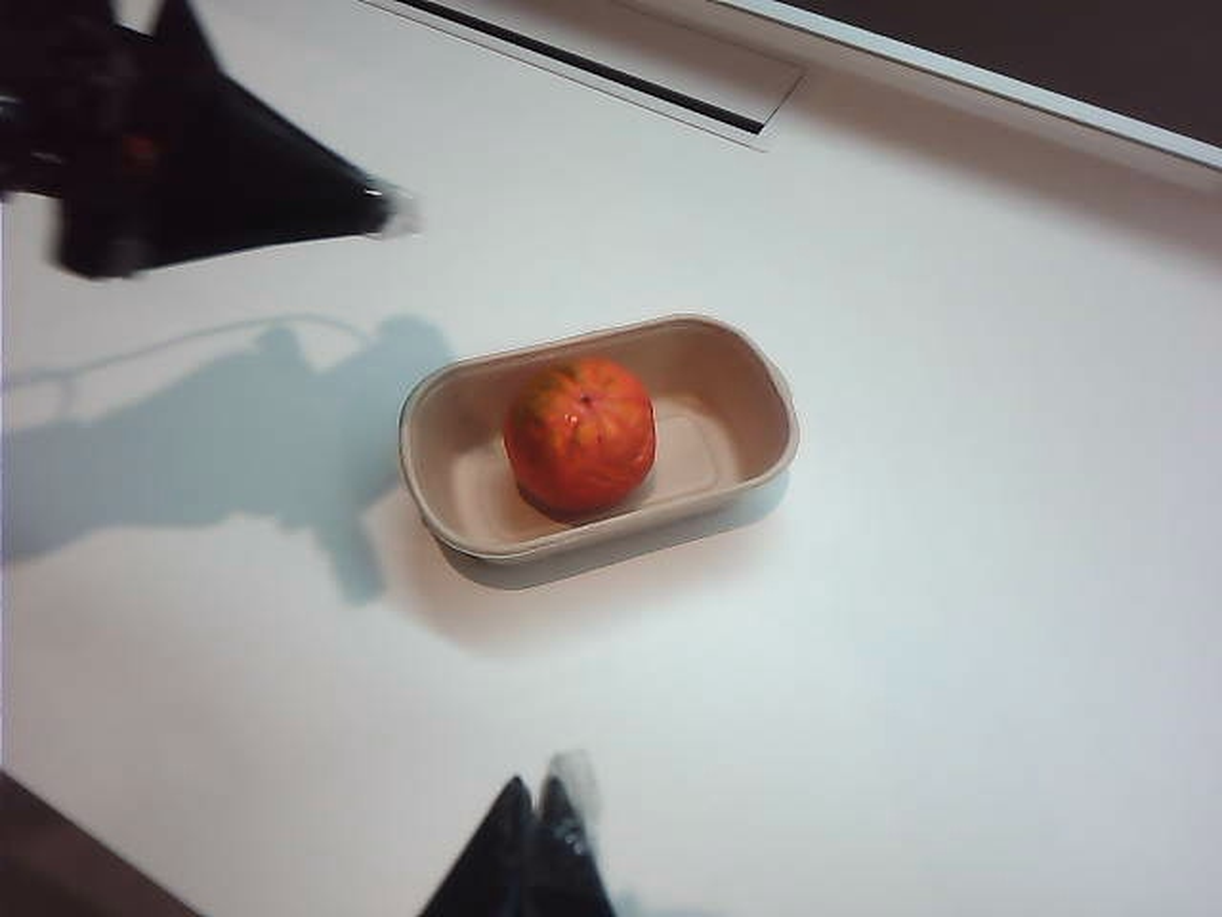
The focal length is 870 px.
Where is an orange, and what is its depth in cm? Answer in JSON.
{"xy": [577, 434], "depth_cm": 39.3}
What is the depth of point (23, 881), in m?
0.343
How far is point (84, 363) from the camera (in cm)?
48.8
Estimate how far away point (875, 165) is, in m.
0.615
